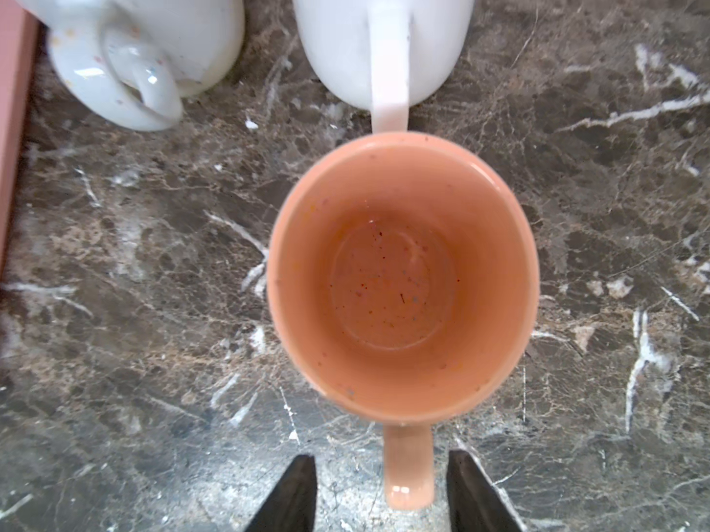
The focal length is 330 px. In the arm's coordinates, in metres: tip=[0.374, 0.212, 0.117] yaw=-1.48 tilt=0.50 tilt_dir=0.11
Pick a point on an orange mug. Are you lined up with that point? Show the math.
Orange mug: pixel (401, 277)
Spot straight below the gripper: (378, 435)
Offset right in the image ~ 0.013 m
Offset up in the image ~ 0.057 m
Image right, in the arm's axes = (cos(yaw), sin(yaw)) = (cos(-1.48), sin(-1.48)) = (0.091, -0.996)
Image up, in the arm's axes = (-sin(yaw), cos(yaw)) = (0.996, 0.091)
Move = offset right * image right + offset up * image up = 0.013 * (0.091, -0.996) + 0.057 * (0.996, 0.091) = (0.058, -0.008) m
Target = tip + move = (0.374, 0.212) + (0.058, -0.008) = (0.432, 0.204) m
Length of the move = sqrt(0.058**2 + (-0.008)**2) = 0.059 m
Lined up (within 0.02 m)? 0.059 >= 0.02, so no
